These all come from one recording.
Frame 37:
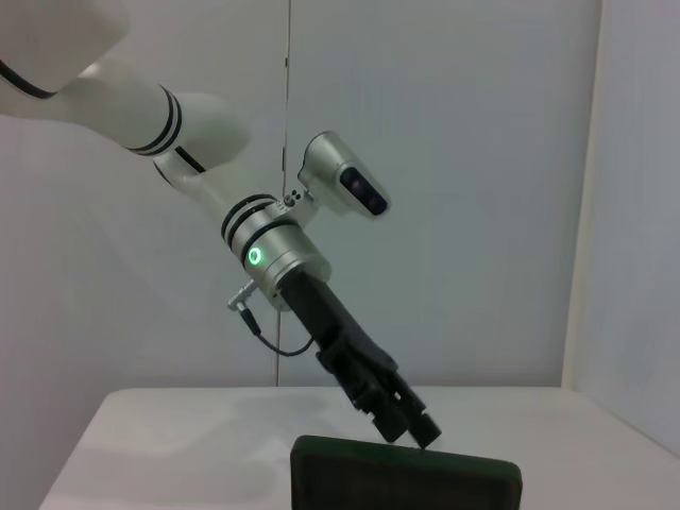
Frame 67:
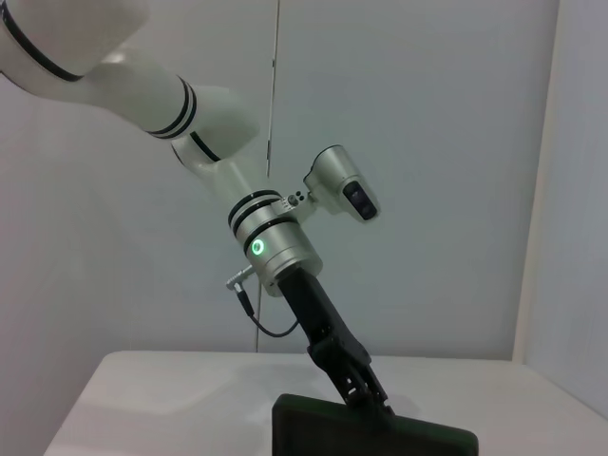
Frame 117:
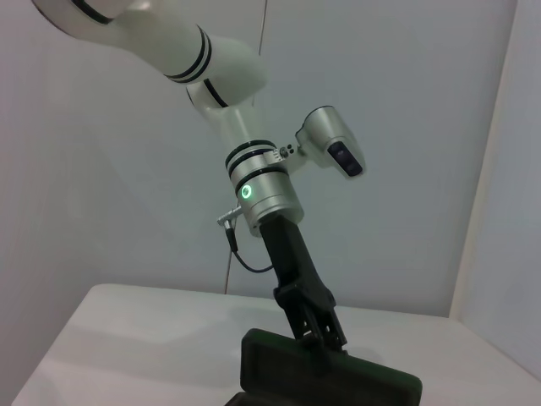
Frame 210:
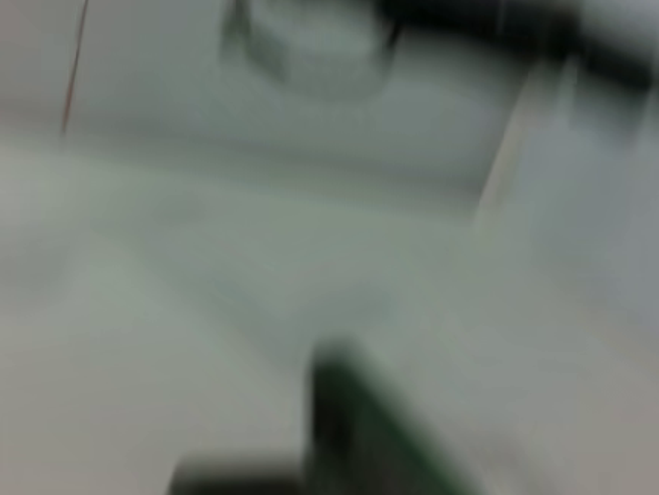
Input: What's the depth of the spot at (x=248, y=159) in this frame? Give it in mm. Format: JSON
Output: {"result_mm": 761}
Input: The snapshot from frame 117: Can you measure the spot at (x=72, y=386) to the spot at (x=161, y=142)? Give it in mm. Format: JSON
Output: {"result_mm": 367}
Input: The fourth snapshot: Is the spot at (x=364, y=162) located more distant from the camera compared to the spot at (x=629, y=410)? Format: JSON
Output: {"result": true}
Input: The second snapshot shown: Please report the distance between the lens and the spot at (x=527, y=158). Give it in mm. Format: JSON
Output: {"result_mm": 791}
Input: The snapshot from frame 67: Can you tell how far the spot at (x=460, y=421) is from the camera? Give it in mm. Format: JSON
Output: {"result_mm": 609}
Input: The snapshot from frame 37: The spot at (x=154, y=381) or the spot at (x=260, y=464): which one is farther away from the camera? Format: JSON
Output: {"result": "spot at (x=154, y=381)"}
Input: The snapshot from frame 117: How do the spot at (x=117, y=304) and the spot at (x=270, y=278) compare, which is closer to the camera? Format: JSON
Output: {"result": "spot at (x=117, y=304)"}
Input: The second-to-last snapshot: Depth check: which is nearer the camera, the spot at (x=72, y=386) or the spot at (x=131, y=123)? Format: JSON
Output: {"result": "spot at (x=72, y=386)"}
